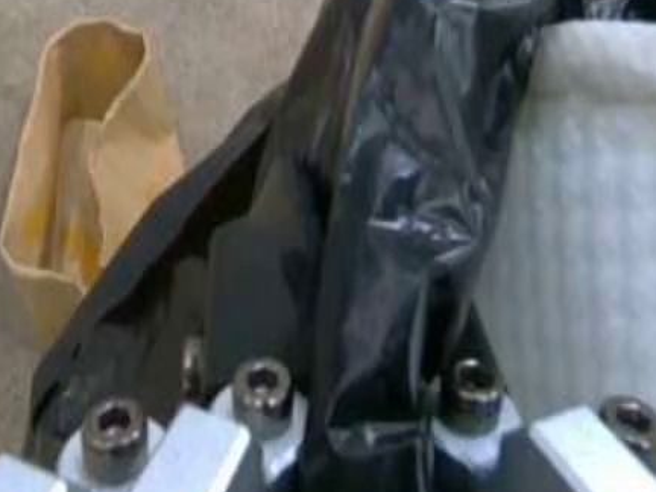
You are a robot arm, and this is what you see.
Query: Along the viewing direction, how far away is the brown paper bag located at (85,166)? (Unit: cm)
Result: About 49.2 cm from the camera.
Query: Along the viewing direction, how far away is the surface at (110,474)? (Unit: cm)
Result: About 8.8 cm from the camera.
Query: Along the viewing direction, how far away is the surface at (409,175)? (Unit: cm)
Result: About 10.4 cm from the camera.
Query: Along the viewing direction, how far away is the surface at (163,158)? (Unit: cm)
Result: About 52.3 cm from the camera.
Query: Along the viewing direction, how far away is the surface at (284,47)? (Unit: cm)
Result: About 63.8 cm from the camera.
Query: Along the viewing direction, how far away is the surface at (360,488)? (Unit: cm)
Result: About 9.5 cm from the camera.
